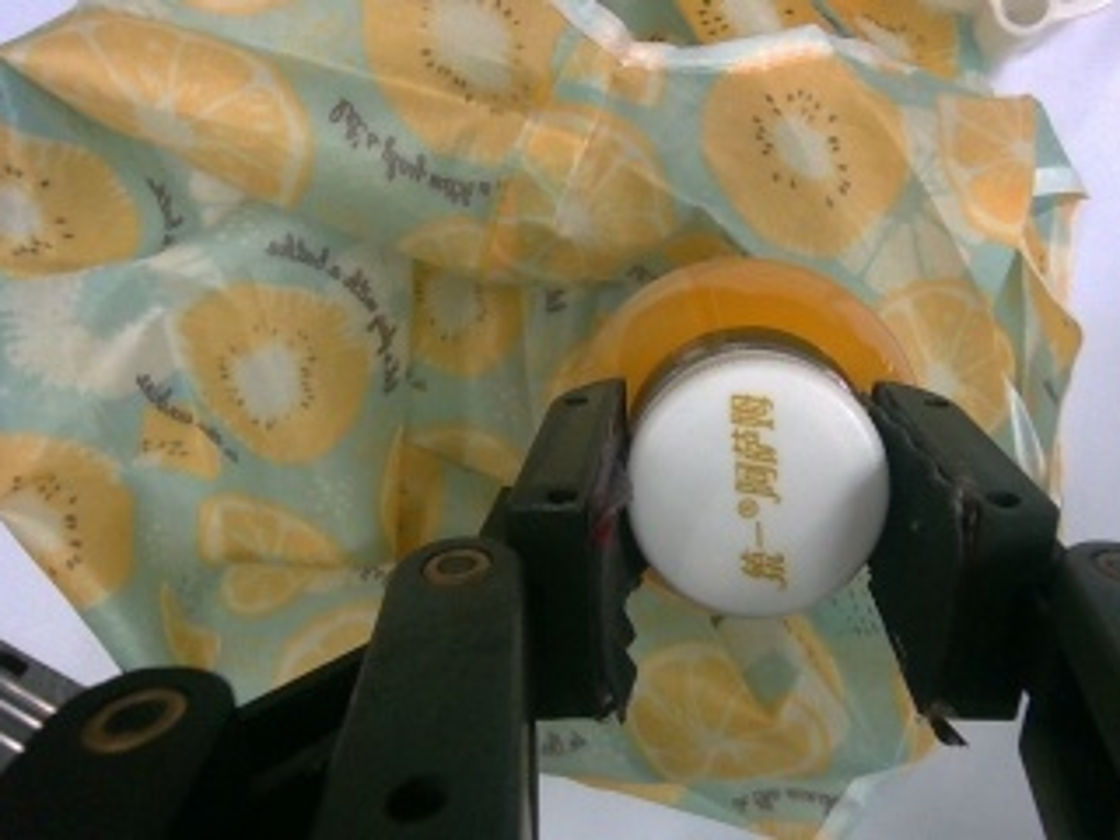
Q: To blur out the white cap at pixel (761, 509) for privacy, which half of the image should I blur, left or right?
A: right
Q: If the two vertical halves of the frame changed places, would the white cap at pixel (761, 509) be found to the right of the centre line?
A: no
